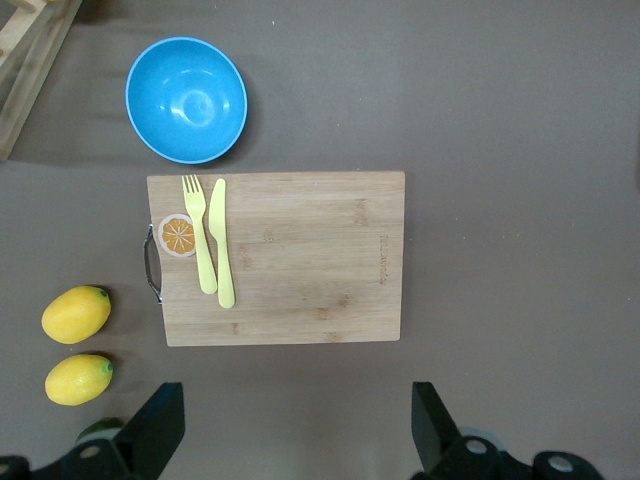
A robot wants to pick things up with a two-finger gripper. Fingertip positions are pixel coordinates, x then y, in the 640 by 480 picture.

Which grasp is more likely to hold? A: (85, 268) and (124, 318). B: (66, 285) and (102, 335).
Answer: B

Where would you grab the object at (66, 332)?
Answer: [[59, 287], [103, 336]]

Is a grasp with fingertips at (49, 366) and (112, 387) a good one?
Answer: Yes

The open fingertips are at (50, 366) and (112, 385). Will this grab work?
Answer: Yes

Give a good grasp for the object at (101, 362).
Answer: [[56, 355], [107, 396]]

